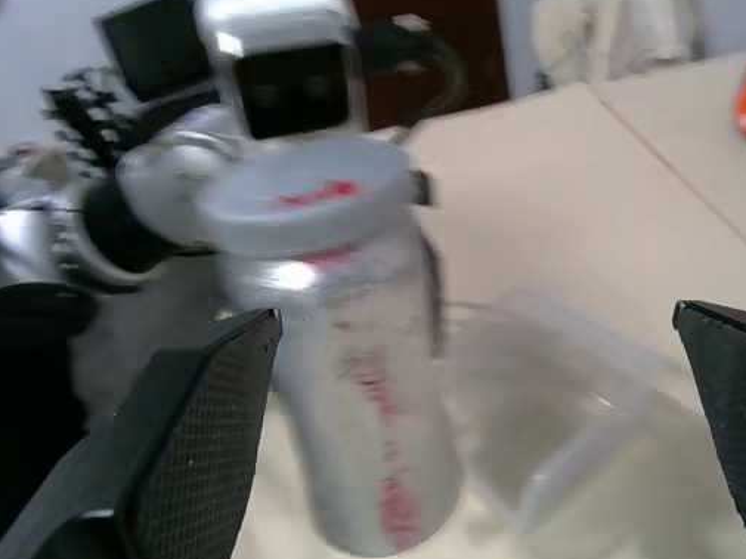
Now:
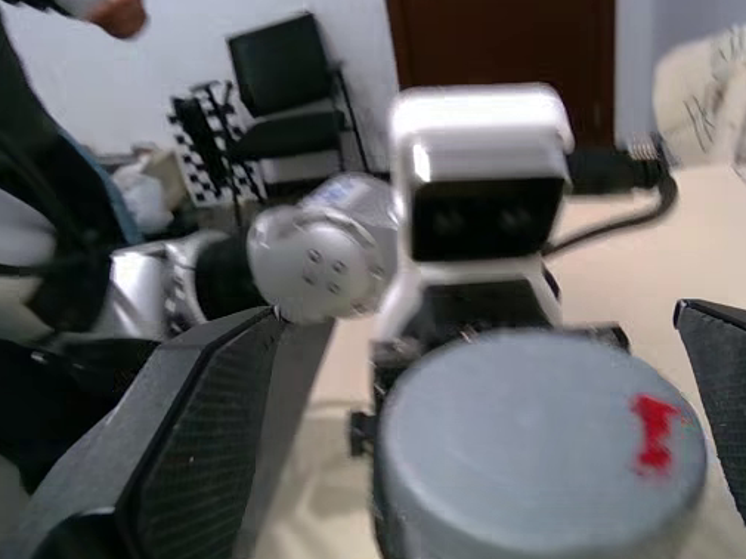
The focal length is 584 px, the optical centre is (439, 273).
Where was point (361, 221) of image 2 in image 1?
[218, 136]
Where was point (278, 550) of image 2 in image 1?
hidden
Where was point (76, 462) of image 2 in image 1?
on the gripper
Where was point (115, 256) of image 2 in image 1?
out of view
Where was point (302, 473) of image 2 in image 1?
hidden
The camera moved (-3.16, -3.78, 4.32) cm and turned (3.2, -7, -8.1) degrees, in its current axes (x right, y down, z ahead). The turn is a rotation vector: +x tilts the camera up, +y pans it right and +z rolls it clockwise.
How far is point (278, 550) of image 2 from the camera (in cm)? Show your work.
Match in image 1: hidden, so can't triangulate
Estimated depth ≈ 31.9 cm
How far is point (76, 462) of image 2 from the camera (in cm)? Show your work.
Match in image 1: it moves with the camera, so can't triangulate
Estimated depth ≈ 6.0 cm
